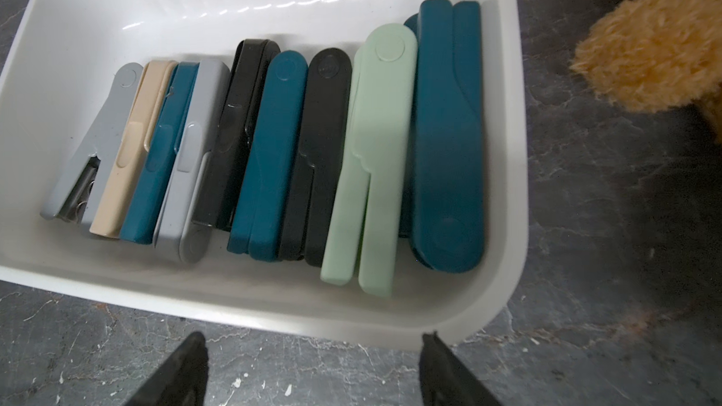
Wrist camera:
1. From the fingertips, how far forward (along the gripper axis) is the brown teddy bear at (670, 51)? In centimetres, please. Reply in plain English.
To be level with the brown teddy bear at (670, 51), the gripper must still advance 7.6 cm.
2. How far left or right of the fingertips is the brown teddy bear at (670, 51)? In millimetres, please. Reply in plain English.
The arm's lateral step to align the jaws with the brown teddy bear at (670, 51) is 150 mm right.
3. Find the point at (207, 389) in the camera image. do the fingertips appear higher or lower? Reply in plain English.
In the camera image, the fingertips appear higher than the point at (207, 389).
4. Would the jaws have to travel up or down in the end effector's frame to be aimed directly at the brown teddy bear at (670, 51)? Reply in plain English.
To aim directly at the brown teddy bear at (670, 51), the end effector must shift, in its own frame, up.
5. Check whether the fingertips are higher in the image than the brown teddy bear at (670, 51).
No.
